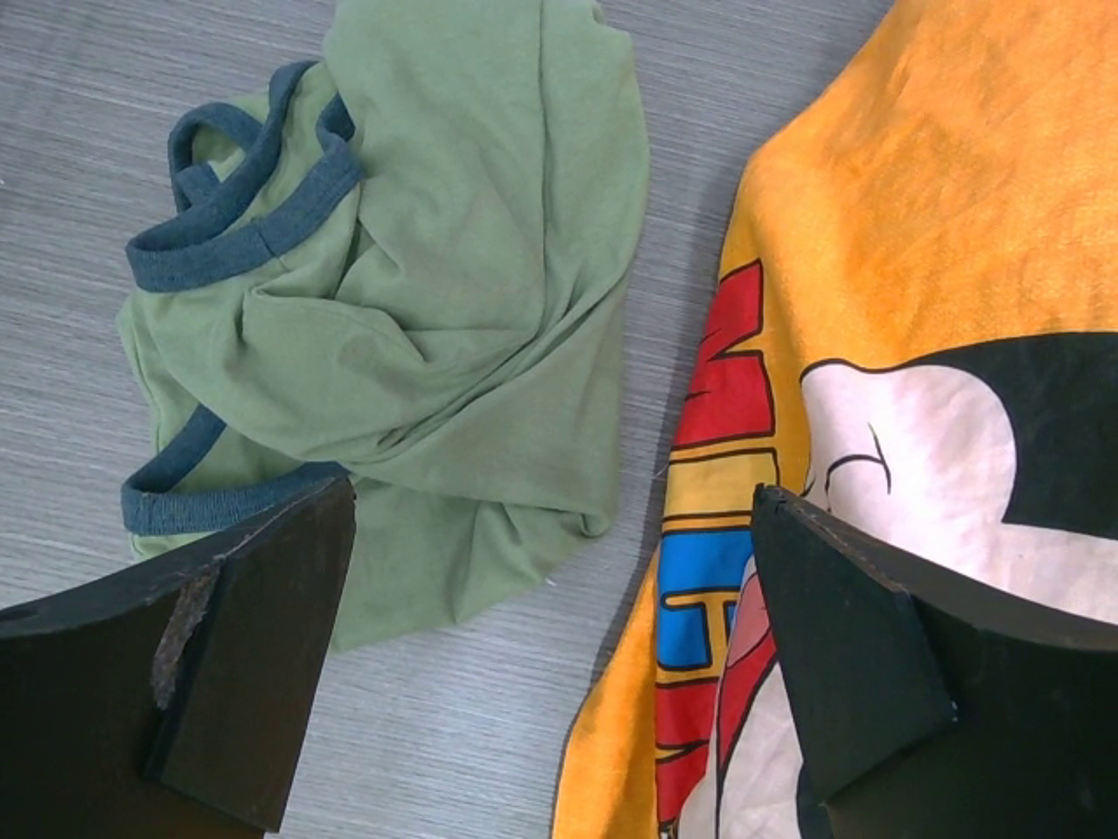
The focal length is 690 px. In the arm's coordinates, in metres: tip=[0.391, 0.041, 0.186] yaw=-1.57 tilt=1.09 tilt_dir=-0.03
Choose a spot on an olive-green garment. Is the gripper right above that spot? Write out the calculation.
Olive-green garment: pixel (381, 284)
Where the gripper would land: (529, 533)
Error right in the picture ≈ -0.061 m
Error up in the picture ≈ 0.094 m
Picture right, in the arm's axes = (cos(yaw), sin(yaw)) = (cos(-1.57), sin(-1.57)) = (0.001, -1.000)
Picture up, in the arm's axes = (-sin(yaw), cos(yaw)) = (1.000, 0.001)
Move = error right × picture right + error up × picture up = -0.061 × (0.001, -1.000) + 0.094 × (1.000, 0.001) = (0.094, 0.061) m
Target = tip + move = (0.391, 0.041) + (0.094, 0.061) = (0.485, 0.102) m
Distance to move = √(0.094² + 0.061²) = 0.112 m
Lined up (within 0.02 m)? 0.112 ≥ 0.02, so no
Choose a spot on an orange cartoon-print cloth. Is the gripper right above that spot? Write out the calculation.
Orange cartoon-print cloth: pixel (905, 366)
Where the gripper would land: (529, 533)
Error right in the picture ≈ 0.119 m
Error up in the picture ≈ 0.051 m
Picture right, in the arm's axes = (cos(yaw), sin(yaw)) = (cos(-1.57), sin(-1.57)) = (0.001, -1.000)
Picture up, in the arm's axes = (-sin(yaw), cos(yaw)) = (1.000, 0.001)
Move = error right × picture right + error up × picture up = 0.119 × (0.001, -1.000) + 0.051 × (1.000, 0.001) = (0.051, -0.119) m
Target = tip + move = (0.391, 0.041) + (0.051, -0.119) = (0.442, -0.078) m
Distance to move = √(0.051² + (-0.119)²) = 0.129 m
Lined up (within 0.02 m)? 0.129 ≥ 0.02, so no
